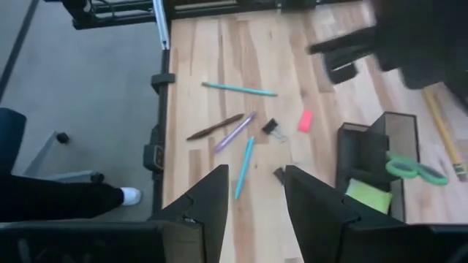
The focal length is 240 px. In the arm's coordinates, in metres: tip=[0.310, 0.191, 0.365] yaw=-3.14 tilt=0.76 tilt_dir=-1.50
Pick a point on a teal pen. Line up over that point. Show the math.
Teal pen: at (251, 141)
Where the gripper would land: (253, 217)
Gap right in the image ≈ -0.001 m
Gap up in the image ≈ 0.158 m
Image right, in the arm's axes = (cos(yaw), sin(yaw)) = (cos(-3.14), sin(-3.14)) = (-1.000, -0.002)
Image up, in the arm's axes = (-sin(yaw), cos(yaw)) = (0.002, -1.000)
Move = gap right × image right + gap up × image up = -0.001 × (-1.000, -0.002) + 0.158 × (0.002, -1.000) = (0.001, -0.158) m
Goal = tip + move = (0.310, 0.191) + (0.001, -0.158) = (0.311, 0.033) m
Distance to move = √(0.001² + (-0.158)²) = 0.158 m
Lined up before moving (within 0.02 m)? 0.158 ≥ 0.02, so no
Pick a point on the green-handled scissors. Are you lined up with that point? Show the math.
Green-handled scissors: at (404, 167)
Where the gripper would land: (253, 217)
Gap right in the image ≈ 0.224 m
Gap up in the image ≈ 0.063 m
Image right, in the arm's axes = (cos(yaw), sin(yaw)) = (cos(-3.14), sin(-3.14)) = (-1.000, -0.002)
Image up, in the arm's axes = (-sin(yaw), cos(yaw)) = (0.002, -1.000)
Move = gap right × image right + gap up × image up = 0.224 × (-1.000, -0.002) + 0.063 × (0.002, -1.000) = (-0.224, -0.063) m
Goal = tip + move = (0.310, 0.191) + (-0.224, -0.063) = (0.086, 0.128) m
Distance to move = √((-0.224)² + (-0.063)²) = 0.233 m
Lined up (within 0.02 m)? 0.233 ≥ 0.02, so no
